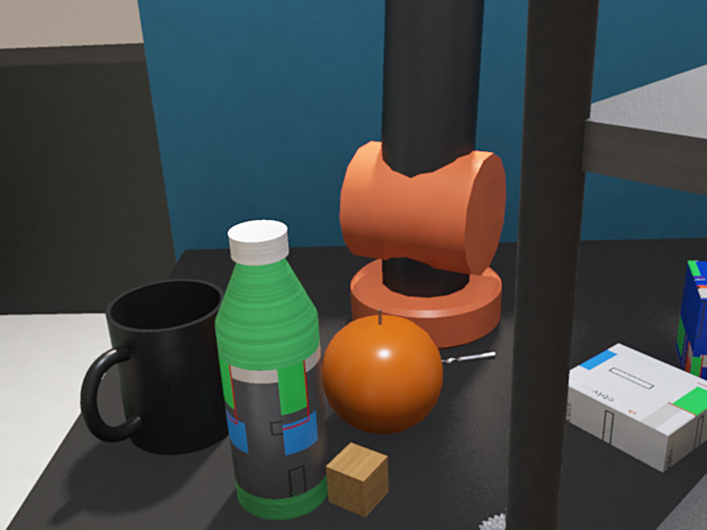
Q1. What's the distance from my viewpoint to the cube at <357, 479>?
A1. Roughly 431 mm.

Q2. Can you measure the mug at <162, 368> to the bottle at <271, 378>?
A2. Roughly 103 mm.

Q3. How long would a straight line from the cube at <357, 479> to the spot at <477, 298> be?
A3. Roughly 223 mm.

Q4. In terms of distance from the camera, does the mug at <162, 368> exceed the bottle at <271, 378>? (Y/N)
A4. Y.

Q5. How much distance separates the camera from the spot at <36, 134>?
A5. Roughly 2129 mm.

